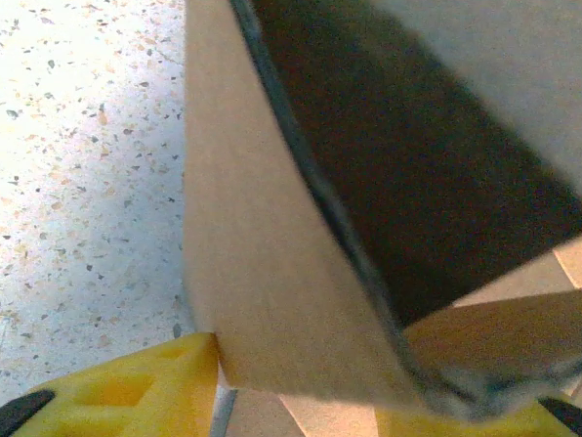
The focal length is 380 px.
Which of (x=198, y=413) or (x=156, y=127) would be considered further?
(x=156, y=127)

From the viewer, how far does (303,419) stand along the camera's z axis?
0.162 meters

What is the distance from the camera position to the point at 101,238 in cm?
14.7

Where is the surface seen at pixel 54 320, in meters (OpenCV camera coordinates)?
(-0.086, 0.037, 0.136)

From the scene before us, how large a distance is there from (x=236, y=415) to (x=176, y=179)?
0.100 metres

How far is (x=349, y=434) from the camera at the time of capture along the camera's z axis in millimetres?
168

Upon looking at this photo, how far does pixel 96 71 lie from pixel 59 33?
21 millimetres

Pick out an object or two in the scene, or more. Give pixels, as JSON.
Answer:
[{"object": "paper box", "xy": [270, 227]}]

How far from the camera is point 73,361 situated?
0.136m

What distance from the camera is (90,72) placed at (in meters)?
0.158

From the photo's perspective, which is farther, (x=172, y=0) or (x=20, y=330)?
(x=172, y=0)

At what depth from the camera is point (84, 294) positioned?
0.141 metres

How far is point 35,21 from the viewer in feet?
0.504

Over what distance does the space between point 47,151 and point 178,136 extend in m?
0.051

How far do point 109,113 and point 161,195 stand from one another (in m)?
0.040

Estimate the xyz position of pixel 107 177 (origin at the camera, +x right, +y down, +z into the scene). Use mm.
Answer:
(-74, -17, 152)

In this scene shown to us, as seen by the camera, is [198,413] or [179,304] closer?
[198,413]

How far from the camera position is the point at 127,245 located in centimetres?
15.0
